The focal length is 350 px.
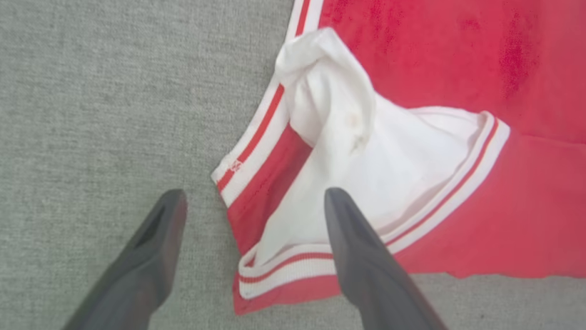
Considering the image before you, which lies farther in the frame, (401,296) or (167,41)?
(167,41)

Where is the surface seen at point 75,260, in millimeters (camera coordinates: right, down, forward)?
(-90, 39, 138)

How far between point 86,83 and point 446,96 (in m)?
0.188

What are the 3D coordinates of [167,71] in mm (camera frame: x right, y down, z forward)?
(-57, -43, 158)

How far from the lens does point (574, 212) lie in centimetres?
23.2

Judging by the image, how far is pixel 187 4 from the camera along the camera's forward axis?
165 mm

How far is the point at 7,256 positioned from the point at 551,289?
0.997ft

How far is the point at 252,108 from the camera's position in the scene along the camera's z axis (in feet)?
0.553

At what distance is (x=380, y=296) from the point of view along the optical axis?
0.239 ft

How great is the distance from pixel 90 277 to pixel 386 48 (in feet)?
0.600

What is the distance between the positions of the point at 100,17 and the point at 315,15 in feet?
0.337

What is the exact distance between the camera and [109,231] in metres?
0.143

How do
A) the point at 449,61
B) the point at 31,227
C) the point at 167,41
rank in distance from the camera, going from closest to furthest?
the point at 31,227 → the point at 167,41 → the point at 449,61

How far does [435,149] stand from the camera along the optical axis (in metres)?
0.166

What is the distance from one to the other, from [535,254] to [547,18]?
0.491 feet

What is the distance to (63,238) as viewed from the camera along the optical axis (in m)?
0.137

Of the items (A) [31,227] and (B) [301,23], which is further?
(B) [301,23]

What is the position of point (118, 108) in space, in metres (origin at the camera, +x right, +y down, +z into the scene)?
(-0.076, -0.025, 0.148)

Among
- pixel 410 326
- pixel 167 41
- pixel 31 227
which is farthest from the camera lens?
pixel 167 41

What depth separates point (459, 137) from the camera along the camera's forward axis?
178mm

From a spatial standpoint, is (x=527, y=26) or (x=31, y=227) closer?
(x=31, y=227)

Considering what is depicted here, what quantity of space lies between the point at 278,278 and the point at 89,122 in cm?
10.4

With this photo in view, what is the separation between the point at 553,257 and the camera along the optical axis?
22.7cm
